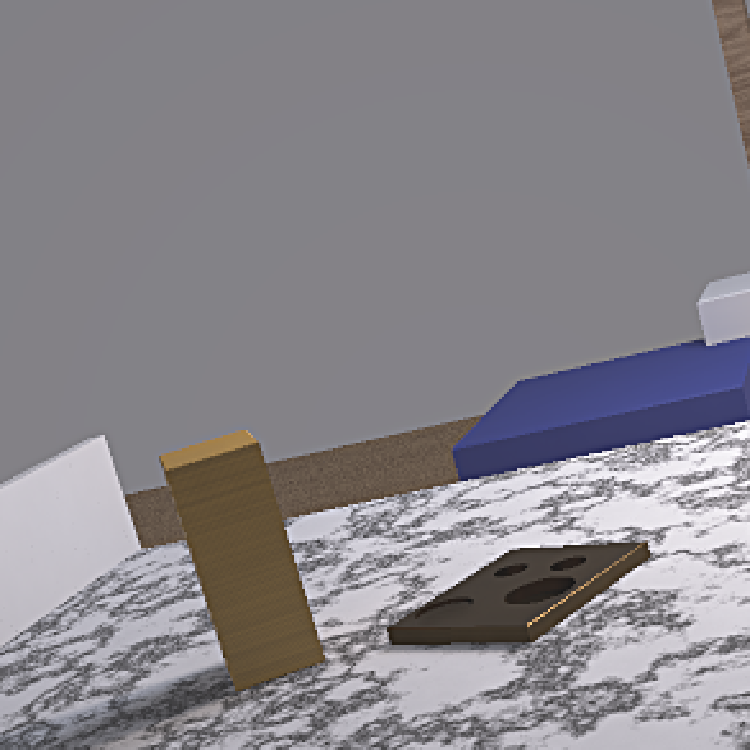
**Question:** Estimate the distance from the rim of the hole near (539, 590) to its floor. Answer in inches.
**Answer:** 0.4

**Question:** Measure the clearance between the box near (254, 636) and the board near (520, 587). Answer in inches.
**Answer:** 2.0

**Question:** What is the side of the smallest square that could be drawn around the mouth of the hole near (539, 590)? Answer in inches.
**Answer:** 2.1

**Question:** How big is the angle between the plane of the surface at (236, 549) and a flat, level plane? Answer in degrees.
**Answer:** 90

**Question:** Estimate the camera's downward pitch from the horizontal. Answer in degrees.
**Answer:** 7

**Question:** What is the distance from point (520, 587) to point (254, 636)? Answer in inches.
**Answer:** 7.9

